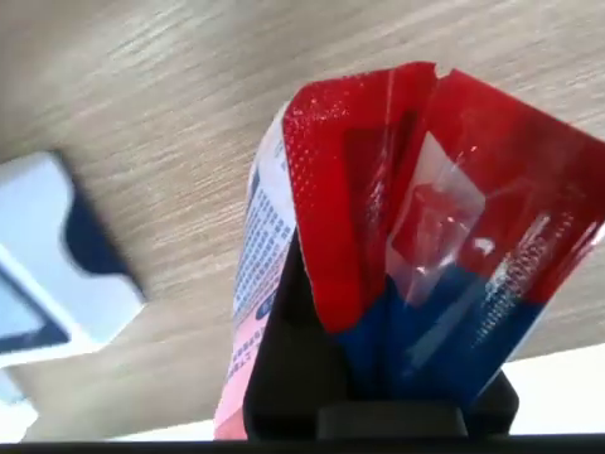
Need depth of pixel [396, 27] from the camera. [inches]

6.3 in

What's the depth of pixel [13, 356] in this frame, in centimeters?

22.5 cm

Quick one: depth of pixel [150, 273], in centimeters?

24.2 cm

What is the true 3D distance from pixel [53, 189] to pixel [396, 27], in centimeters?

18.3 cm

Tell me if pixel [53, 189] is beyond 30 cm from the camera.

no

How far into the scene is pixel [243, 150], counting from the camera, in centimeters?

19.7 cm

